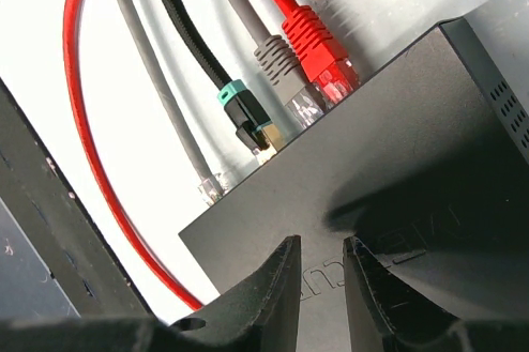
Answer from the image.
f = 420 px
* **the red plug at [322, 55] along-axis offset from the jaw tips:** 4 cm.
